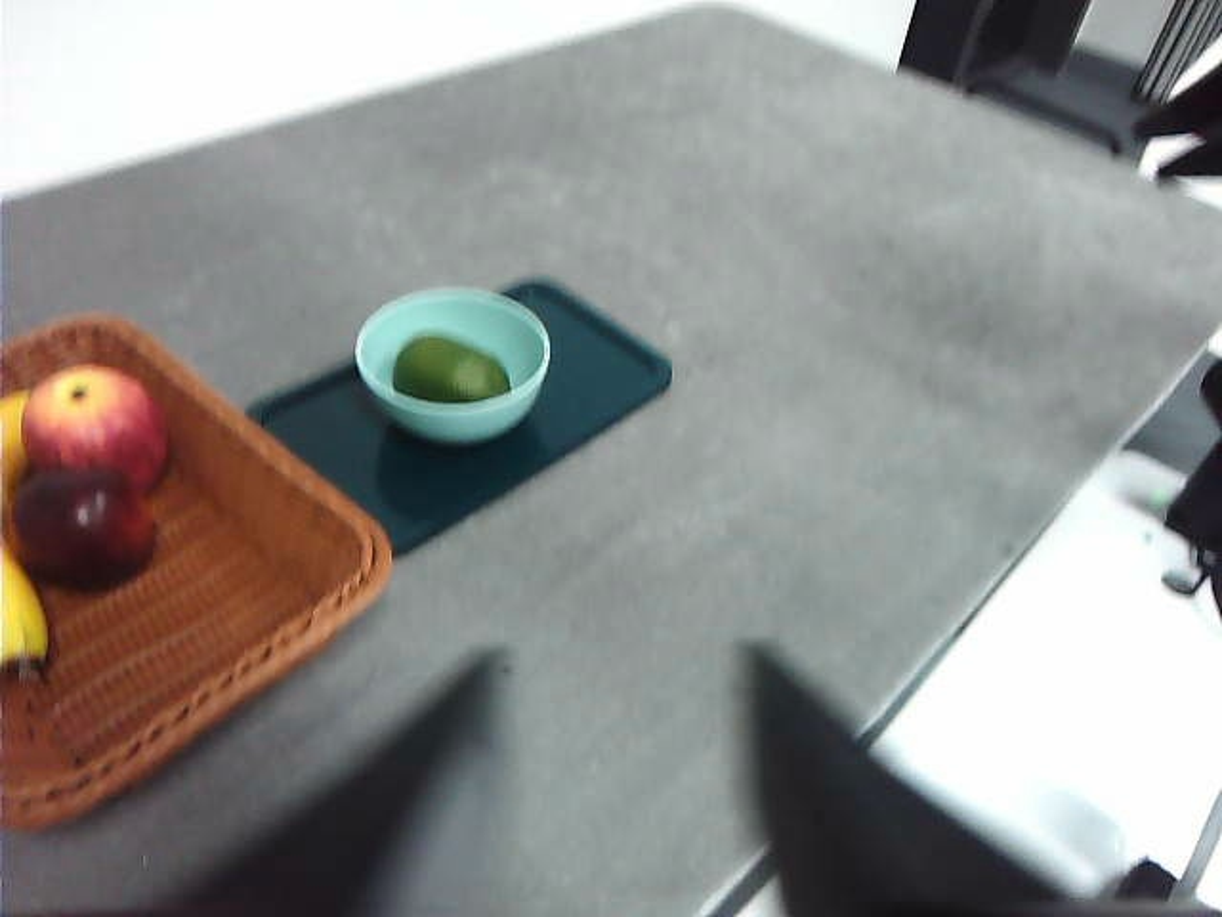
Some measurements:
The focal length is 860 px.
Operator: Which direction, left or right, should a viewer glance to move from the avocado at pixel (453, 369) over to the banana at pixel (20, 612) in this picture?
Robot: left
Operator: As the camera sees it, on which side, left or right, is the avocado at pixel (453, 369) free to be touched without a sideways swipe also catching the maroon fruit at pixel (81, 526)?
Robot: right
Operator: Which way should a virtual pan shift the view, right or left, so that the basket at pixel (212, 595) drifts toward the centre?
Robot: left
